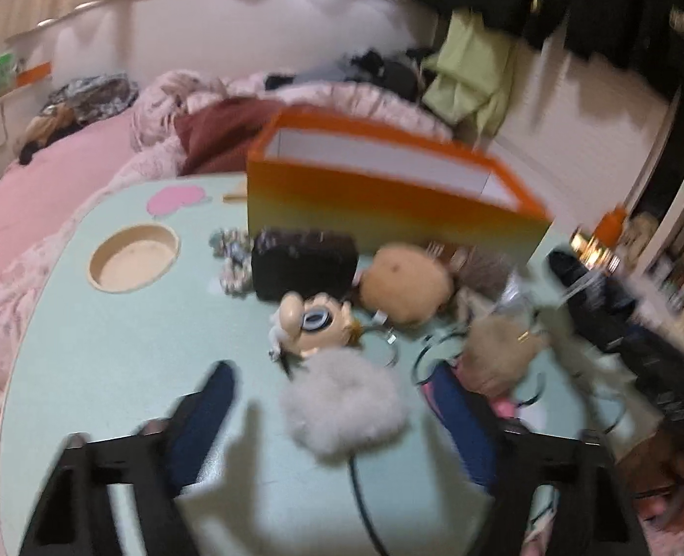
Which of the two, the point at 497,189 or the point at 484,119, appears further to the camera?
the point at 484,119

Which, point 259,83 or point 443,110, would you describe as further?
point 443,110

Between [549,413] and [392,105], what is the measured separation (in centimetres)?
64.1

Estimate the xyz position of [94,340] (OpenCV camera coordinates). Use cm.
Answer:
(-14.5, 3.6, 13.0)

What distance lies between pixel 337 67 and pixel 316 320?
1.11 meters

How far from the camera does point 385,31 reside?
1.02 m

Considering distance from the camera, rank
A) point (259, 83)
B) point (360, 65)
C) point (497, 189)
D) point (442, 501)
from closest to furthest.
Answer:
point (442, 501), point (497, 189), point (259, 83), point (360, 65)

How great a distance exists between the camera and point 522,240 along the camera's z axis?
0.690 ft

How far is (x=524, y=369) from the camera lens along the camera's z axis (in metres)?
0.14

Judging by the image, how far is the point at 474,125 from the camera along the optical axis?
944 mm

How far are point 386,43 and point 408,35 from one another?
13.0 centimetres

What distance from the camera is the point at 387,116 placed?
1.712 ft

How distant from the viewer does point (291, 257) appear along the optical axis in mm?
155

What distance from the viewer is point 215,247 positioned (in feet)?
0.63

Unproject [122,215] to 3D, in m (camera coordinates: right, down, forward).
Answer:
(-0.194, -0.056, 0.212)

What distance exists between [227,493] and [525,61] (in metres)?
1.25

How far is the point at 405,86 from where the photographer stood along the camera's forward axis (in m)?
0.98

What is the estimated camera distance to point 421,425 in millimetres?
135

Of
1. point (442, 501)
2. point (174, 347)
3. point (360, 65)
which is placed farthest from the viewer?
point (360, 65)

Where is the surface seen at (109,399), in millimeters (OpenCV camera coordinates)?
(-118, 61, 110)

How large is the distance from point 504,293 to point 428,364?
0.231 feet

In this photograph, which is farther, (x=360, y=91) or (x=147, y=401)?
(x=360, y=91)

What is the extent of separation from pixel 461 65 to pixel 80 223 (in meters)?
1.12
